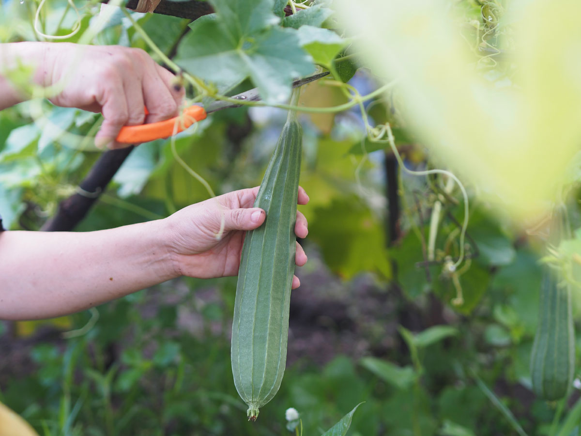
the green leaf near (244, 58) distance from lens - 56.9 centimetres
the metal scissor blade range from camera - 71.6 centimetres
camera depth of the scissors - 69.8 centimetres
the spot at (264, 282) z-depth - 70.9 centimetres
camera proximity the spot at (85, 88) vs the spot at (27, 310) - The spot at (85, 88)
